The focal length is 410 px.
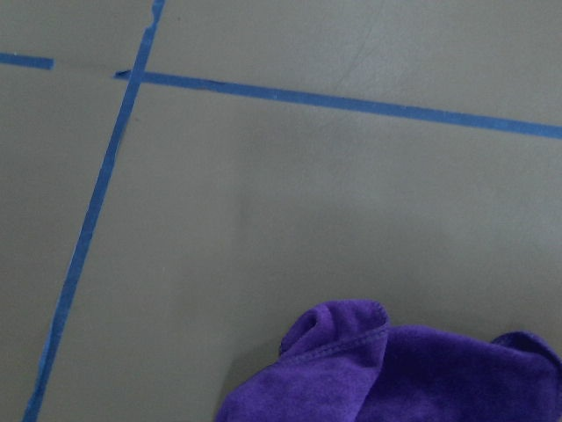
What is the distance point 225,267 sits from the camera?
0.28 metres

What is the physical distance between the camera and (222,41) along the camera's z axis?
326 mm

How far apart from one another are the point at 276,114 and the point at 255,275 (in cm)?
12.1

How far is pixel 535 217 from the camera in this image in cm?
27.8

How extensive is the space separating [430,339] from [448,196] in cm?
9.9

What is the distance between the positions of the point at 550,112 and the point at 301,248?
0.21 metres

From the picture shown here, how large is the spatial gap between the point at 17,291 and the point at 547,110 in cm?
40.2

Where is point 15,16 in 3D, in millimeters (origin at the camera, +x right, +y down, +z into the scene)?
(-227, -164, 343)

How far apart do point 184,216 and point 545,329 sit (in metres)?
0.25

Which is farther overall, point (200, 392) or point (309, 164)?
point (309, 164)

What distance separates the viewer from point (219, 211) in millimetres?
290

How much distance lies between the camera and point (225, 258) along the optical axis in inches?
11.07

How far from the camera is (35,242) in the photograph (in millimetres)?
290

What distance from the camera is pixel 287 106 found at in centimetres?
30.9

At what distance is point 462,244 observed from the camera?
0.28 meters

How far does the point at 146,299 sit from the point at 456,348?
202 mm

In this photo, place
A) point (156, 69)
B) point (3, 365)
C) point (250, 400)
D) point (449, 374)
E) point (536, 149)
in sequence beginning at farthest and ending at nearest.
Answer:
point (156, 69) > point (536, 149) > point (3, 365) > point (449, 374) > point (250, 400)

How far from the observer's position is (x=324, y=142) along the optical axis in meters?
0.30

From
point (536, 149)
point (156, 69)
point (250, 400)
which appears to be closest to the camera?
point (250, 400)

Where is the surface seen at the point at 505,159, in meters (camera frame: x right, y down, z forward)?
(0.159, -0.036, 0.289)

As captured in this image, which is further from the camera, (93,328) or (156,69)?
(156,69)

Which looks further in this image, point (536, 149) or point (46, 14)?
point (46, 14)

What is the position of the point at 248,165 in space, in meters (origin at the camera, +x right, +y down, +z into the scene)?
(-0.024, -0.032, 0.298)
